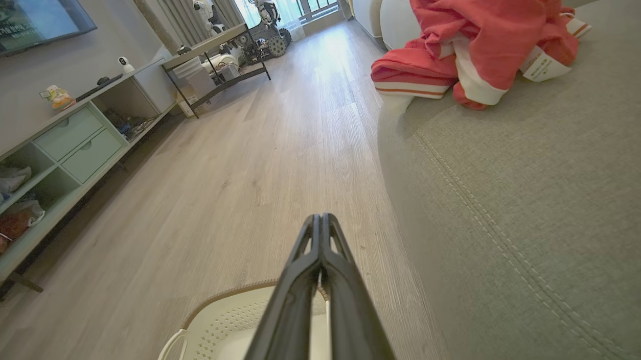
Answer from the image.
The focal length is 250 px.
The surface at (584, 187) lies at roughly 0.18m from the camera.
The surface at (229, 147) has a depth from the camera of 1.43m.
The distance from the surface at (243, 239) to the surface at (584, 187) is 0.80m.
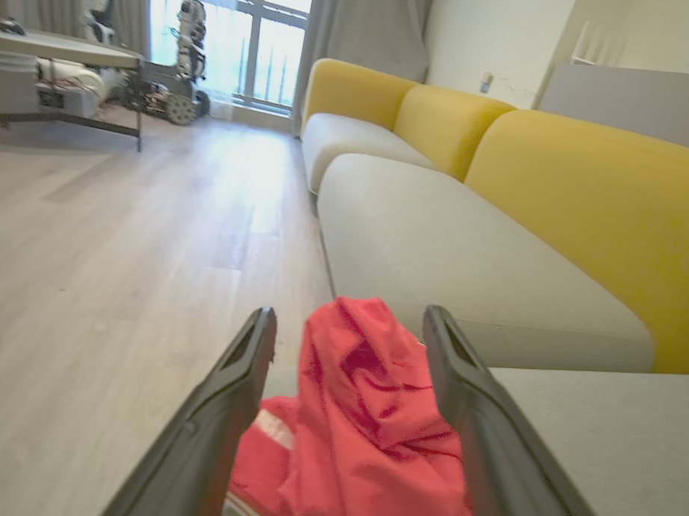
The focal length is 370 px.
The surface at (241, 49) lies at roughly 3.19m from the camera.
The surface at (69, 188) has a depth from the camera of 1.42m.
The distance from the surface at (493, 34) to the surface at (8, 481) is 2.59m.
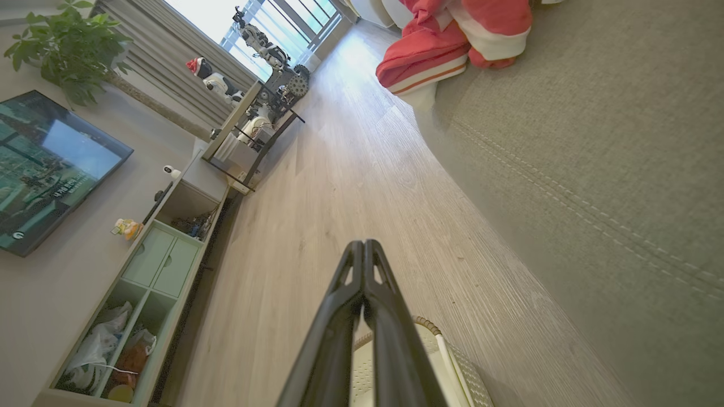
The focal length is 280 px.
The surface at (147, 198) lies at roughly 2.14m from the camera.
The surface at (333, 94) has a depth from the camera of 2.11m.
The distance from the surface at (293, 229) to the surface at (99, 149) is 1.87m.
